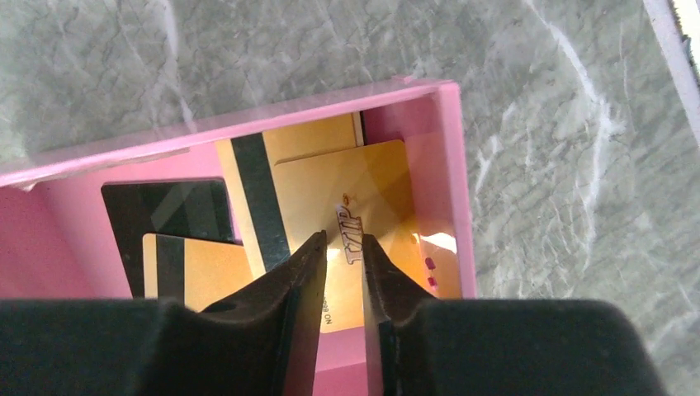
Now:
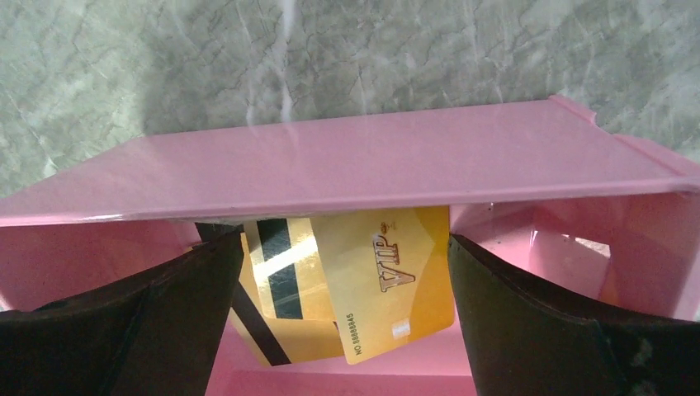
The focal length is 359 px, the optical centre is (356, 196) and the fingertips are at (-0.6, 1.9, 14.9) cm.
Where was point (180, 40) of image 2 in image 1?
[77, 74]
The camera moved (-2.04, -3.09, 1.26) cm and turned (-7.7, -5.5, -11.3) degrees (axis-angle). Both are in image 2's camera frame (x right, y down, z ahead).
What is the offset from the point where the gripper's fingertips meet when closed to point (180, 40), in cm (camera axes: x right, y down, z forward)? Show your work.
Same point in image 1: (77, 74)
Lens distortion: small
Without the rotation = (77, 74) rotated by (7.7, 5.5, 11.3) degrees = (146, -23)
Parallax in y = -23 - 40 = -63 px
Pixels from centre = -23 - 196 = -219 px
Depth = (focal length * move down - pixels from centre * move ahead) / parallax = (359 * (-3.09) - (-219) * 1.26) / (-63) = (-1109.31 - (-275.94)) / (-63) = -833.37 / (-63) = 13.2 cm
Right of the camera = (x - centre x) * depth / focal length = (180 - 356) * 13.2 / 359 = -6.5 cm
Down from the camera = (y - centre y) * depth / focal length = (40 - 196) * 13.2 / 359 = -5.7 cm
Offset = (right, down, depth) - fingertips = (-6.5, -5.7, 13.2) - (-0.6, 1.9, 14.9) = (-5.9, -7.6, -1.7) cm
Between the fingers? no
